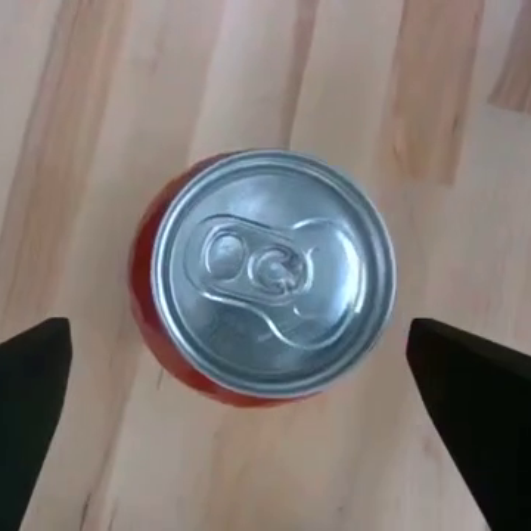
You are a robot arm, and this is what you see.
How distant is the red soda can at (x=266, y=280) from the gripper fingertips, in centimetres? 1.5
